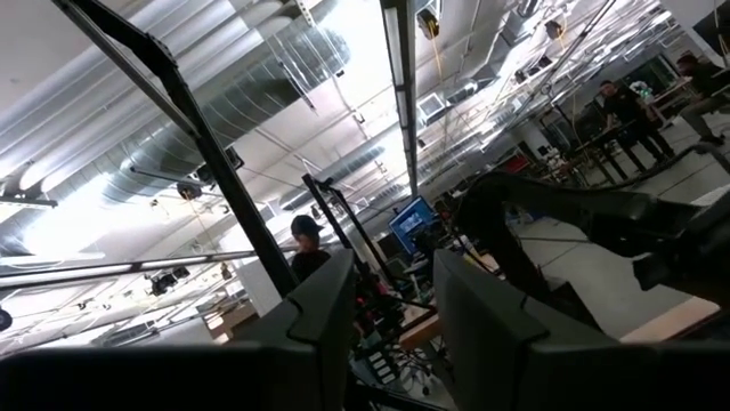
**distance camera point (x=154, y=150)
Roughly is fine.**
2.6 m.

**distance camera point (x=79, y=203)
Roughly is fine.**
2.5 m.

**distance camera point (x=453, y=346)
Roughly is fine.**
0.1 m.

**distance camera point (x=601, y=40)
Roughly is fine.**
4.9 m.

